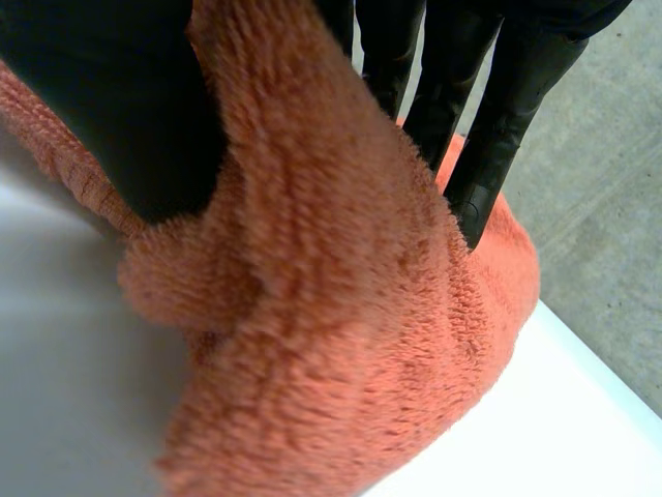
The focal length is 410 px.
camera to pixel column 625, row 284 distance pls Around 514 millimetres.
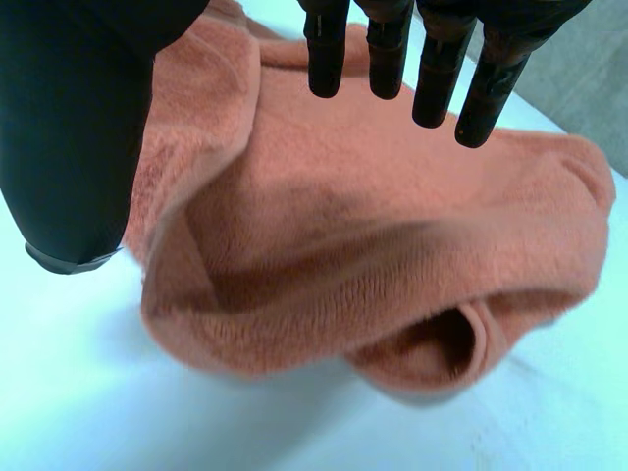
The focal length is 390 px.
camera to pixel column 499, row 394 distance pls Around 188 millimetres.
